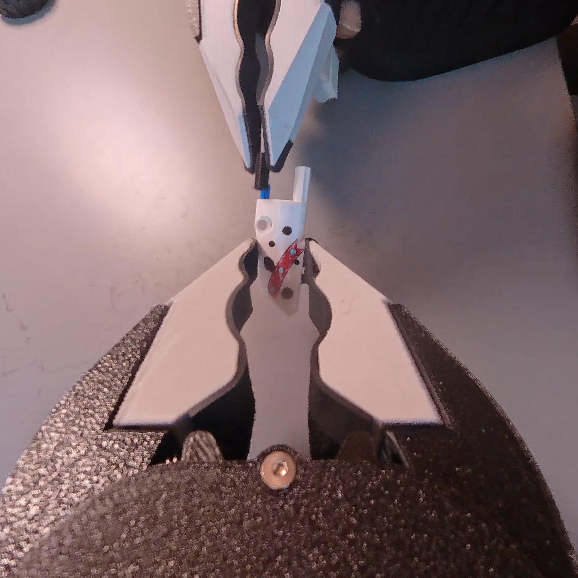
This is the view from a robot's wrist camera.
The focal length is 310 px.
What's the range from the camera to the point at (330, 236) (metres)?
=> around 0.191 m
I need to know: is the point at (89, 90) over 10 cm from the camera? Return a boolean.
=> true
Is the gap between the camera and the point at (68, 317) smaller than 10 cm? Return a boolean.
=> false
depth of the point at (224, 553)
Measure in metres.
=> around 0.044 m
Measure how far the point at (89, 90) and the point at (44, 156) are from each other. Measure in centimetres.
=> around 7.1 cm
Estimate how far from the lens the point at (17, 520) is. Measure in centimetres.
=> around 5.0 cm
